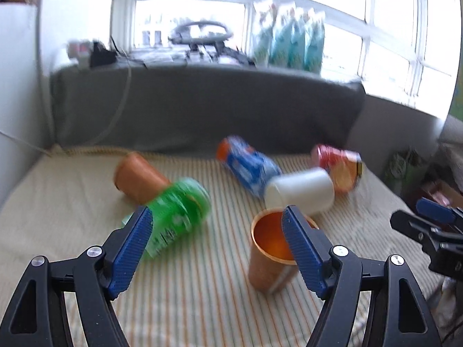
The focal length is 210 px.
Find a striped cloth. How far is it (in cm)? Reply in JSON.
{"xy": [186, 295], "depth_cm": 20.2}
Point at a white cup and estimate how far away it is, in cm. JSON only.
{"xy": [299, 194], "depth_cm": 28.9}
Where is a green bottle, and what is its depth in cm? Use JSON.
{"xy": [176, 219], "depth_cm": 25.0}
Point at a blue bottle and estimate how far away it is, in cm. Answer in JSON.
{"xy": [249, 167], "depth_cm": 35.6}
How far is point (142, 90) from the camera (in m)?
0.436
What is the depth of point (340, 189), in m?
0.364
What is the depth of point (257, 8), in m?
0.578
